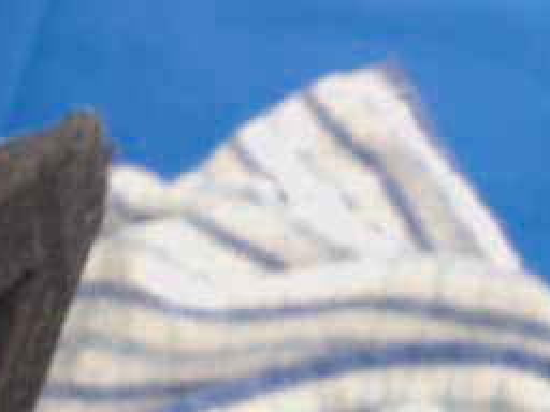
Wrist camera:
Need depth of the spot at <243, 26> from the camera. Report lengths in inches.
The estimated depth of the spot at <243, 26> from the camera is 18.1 in.

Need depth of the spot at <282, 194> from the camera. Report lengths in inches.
The estimated depth of the spot at <282, 194> from the camera is 16.9 in.

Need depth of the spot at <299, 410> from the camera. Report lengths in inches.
The estimated depth of the spot at <299, 410> from the camera is 15.5 in.

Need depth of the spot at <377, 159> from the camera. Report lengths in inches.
The estimated depth of the spot at <377, 159> from the camera is 17.0 in.

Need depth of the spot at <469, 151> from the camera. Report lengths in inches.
The estimated depth of the spot at <469, 151> from the camera is 16.9 in.

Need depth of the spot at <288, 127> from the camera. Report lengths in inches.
The estimated depth of the spot at <288, 127> from the camera is 17.3 in.

